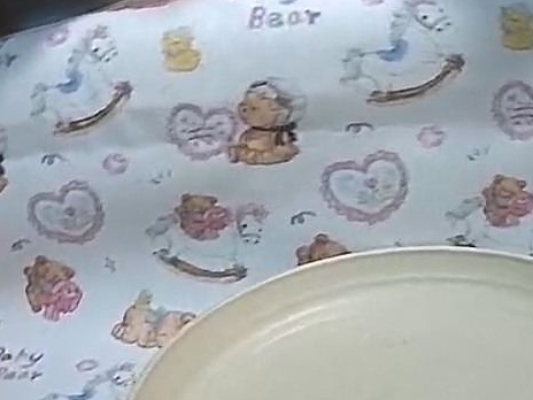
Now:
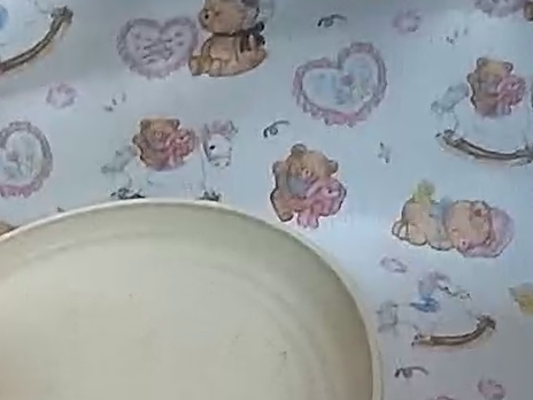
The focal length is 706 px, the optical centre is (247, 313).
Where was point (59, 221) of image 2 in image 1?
[396, 253]
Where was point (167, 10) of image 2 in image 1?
out of view
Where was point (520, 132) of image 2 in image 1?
out of view
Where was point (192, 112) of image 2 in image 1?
out of view
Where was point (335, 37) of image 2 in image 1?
out of view
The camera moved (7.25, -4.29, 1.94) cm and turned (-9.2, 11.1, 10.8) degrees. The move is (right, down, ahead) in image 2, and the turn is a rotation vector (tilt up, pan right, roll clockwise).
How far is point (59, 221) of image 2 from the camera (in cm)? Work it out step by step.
Same point in image 1: (396, 253)
Lens distortion: too large to triangulate
Depth: about 27.7 cm
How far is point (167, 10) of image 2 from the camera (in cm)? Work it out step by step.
Same point in image 1: out of view, so can't triangulate
Depth: about 22.8 cm
